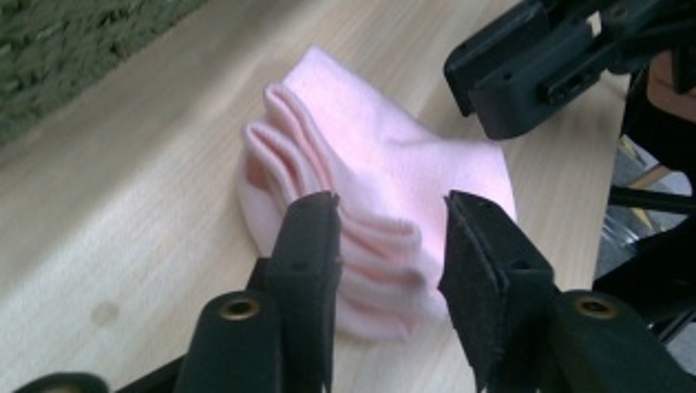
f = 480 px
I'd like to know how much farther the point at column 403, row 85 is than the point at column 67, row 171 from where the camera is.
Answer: 7.8 cm
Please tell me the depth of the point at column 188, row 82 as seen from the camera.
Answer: 15.8 cm
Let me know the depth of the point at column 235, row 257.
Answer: 14.3 cm
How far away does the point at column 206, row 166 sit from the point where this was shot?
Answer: 15.0 cm
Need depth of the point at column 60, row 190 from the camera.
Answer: 12.7 cm
